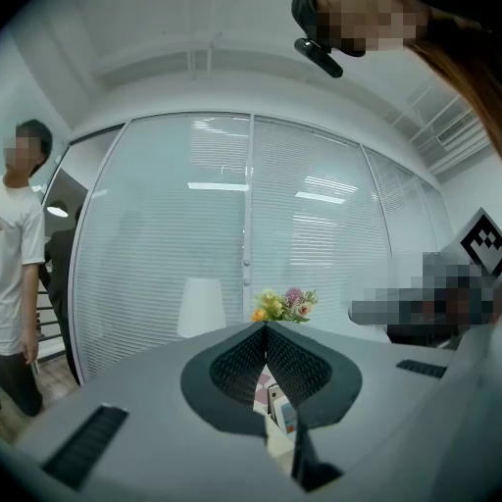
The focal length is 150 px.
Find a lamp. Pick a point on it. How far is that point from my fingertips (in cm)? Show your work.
Where the fingertips would meet: at (272, 318), depth ~ 11.0 cm
Lamp: at (201, 313), depth ~ 38.8 cm
Ahead = object depth - fingertip depth = 38.8 - 11.0 = 27.8 cm
Right of the fingertips ~ -18.3 cm
Down from the fingertips ~ 12.7 cm
Total distance = sqrt(ahead**2 + right**2 + down**2) = sqrt(27.8**2 + (-18.3)**2 + 12.7**2) = 35.6 cm
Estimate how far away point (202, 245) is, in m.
0.716
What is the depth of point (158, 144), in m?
0.789
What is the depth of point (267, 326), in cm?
9.8
